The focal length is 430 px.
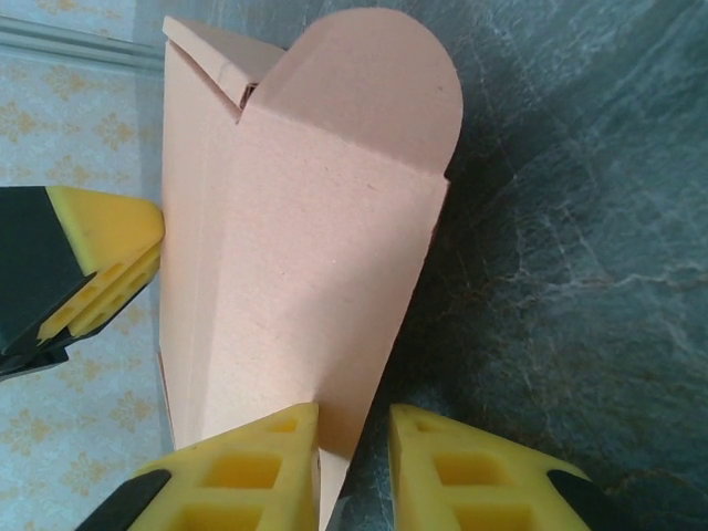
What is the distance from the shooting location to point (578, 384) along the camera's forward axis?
0.230 ft

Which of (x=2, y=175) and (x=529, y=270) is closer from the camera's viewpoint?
(x=529, y=270)

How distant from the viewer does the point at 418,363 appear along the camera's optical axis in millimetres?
105

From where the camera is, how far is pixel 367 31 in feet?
0.234

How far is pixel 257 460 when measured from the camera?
0.232 feet

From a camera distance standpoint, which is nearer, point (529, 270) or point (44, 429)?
point (529, 270)

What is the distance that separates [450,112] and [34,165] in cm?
71.8

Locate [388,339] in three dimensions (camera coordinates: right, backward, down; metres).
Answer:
(0.005, -0.077, 0.014)

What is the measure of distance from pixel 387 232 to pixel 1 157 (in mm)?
722

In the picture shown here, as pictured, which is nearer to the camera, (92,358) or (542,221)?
(542,221)

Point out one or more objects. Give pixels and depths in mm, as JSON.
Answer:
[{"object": "box", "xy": [299, 221], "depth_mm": 75}]

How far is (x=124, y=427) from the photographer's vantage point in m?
0.604

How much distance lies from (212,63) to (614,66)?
0.079 meters

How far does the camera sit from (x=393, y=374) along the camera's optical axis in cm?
11.5

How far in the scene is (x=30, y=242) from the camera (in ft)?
0.479

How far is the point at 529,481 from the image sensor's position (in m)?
0.061

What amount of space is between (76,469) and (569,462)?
2.281 ft

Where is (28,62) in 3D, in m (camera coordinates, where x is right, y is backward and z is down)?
(-0.470, -0.610, -0.284)
